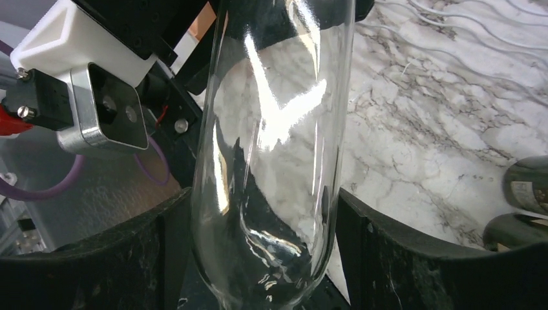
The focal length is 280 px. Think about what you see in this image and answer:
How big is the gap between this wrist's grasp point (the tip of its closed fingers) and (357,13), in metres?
0.112

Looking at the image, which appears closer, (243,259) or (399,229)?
(399,229)

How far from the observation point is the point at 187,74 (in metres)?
0.168

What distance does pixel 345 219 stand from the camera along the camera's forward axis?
0.400 ft

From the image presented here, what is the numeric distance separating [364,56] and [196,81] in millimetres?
356

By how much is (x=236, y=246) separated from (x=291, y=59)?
0.082m

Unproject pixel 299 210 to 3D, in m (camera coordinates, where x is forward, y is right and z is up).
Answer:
(0.116, 0.010, -0.022)

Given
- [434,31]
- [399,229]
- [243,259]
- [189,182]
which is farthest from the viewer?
[189,182]

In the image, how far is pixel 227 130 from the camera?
119 mm

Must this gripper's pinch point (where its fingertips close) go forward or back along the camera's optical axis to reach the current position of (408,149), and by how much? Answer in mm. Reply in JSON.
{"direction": "forward", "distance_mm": 270}

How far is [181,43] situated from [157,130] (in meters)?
0.182

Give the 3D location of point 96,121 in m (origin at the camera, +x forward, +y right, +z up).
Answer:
(0.126, -0.081, 0.016)

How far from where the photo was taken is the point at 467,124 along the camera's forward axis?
1.303ft

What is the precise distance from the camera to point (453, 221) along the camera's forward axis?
39.5 centimetres

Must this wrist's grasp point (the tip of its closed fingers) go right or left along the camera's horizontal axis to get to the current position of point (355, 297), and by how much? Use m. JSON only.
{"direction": "right", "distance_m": 0.036}

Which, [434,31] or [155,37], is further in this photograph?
[434,31]

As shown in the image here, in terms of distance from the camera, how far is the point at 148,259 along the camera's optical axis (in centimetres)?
9.1

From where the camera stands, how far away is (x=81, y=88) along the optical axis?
0.418 feet

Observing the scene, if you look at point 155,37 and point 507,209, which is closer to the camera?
point 155,37

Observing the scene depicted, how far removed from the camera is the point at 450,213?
39.7 cm

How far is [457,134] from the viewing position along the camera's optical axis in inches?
15.77

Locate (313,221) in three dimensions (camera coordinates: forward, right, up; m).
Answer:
(0.117, 0.016, -0.027)

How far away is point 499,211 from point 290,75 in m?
0.412

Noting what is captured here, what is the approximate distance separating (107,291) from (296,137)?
0.081 metres

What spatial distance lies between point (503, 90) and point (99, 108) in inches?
18.90

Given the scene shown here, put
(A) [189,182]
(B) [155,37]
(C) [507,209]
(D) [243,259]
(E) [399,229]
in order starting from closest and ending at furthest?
(E) [399,229]
(D) [243,259]
(B) [155,37]
(C) [507,209]
(A) [189,182]

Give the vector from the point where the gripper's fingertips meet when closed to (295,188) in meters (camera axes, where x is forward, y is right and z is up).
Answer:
(-0.033, 0.013, 0.006)
